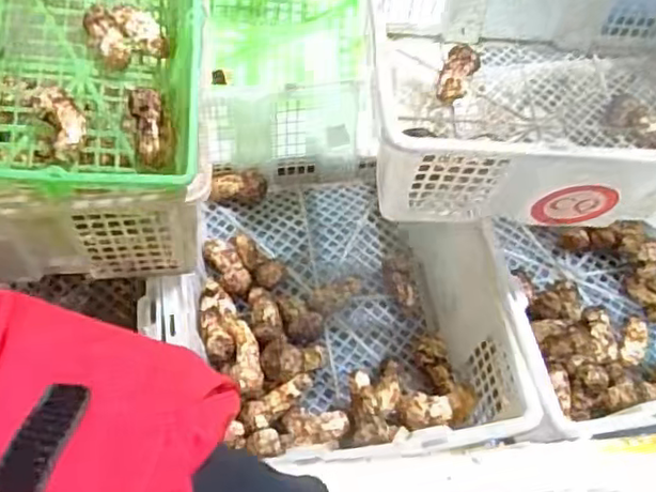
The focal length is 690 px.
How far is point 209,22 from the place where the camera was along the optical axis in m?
1.032

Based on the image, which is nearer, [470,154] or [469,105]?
[470,154]

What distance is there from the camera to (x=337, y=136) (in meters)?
0.953

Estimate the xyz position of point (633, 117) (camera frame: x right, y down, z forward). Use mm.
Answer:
(373, -157, 849)

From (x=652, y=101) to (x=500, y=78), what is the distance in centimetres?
19.4

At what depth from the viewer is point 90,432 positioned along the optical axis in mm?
242

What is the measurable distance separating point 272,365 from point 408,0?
47.8cm

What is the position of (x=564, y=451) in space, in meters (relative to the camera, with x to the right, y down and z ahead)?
(0.172, 0.150, 0.505)

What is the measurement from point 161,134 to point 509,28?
1.635ft

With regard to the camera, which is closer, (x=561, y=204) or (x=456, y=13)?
(x=561, y=204)

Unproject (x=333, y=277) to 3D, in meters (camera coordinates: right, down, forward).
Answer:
(0.008, 0.041, 0.905)

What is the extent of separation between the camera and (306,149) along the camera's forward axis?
37.99 inches

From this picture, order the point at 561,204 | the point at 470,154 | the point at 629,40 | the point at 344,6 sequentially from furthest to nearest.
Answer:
the point at 344,6, the point at 629,40, the point at 561,204, the point at 470,154

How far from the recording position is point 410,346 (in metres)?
0.866

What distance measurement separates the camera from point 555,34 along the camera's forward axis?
912 mm

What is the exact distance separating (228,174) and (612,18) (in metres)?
0.549

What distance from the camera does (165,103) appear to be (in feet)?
2.163

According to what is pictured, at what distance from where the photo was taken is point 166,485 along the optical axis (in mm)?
236

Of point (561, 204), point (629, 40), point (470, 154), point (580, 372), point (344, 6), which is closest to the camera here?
point (470, 154)

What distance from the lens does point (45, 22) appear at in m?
0.686

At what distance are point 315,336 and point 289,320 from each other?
39mm

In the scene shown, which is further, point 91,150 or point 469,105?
point 469,105

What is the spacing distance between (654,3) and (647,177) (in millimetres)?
340
